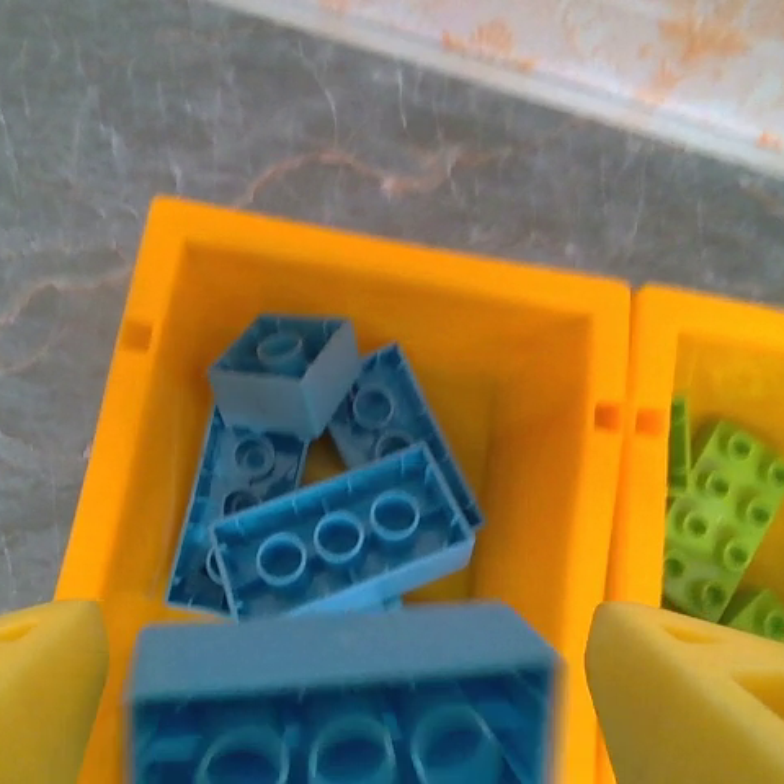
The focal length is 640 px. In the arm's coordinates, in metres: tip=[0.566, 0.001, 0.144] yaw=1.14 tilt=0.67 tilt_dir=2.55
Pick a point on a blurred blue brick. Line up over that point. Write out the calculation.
Blurred blue brick: at (343, 694)
Spot straight below the gripper: (344, 631)
Error right in the picture ≈ -0.001 m
Error up in the picture ≈ -0.005 m
Picture right, in the arm's axes = (cos(yaw), sin(yaw)) = (cos(1.14), sin(1.14)) = (0.418, 0.909)
Picture up, in the arm's axes = (-sin(yaw), cos(yaw)) = (-0.909, 0.418)
Move = error right × picture right + error up × picture up = -0.001 × (0.418, 0.909) + (-0.005) × (-0.909, 0.418) = (0.004, -0.003) m
New position = tip + move = (0.566, 0.001) + (0.004, -0.003) = (0.570, -0.002) m
Length of the move = √(0.004² + (-0.003)²) = 0.005 m
Already lined up (within 0.02 m)? 0.005 < 0.02, so yes
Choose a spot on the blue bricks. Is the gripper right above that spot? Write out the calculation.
Blue bricks: at (314, 490)
Spot straight below the gripper: (344, 631)
Error right in the picture ≈ 0.000 m
Error up in the picture ≈ 0.025 m
Picture right, in the arm's axes = (cos(yaw), sin(yaw)) = (cos(1.14), sin(1.14)) = (0.418, 0.909)
Picture up, in the arm's axes = (-sin(yaw), cos(yaw)) = (-0.909, 0.418)
Move = error right × picture right + error up × picture up = 0.000 × (0.418, 0.909) + 0.025 × (-0.909, 0.418) = (-0.023, 0.010) m
New position = tip + move = (0.566, 0.001) + (-0.023, 0.010) = (0.543, 0.011) m
Length of the move = √((-0.023)² + 0.010²) = 0.025 m
Lined up (within 0.02 m)? 0.025 ≥ 0.02, so no
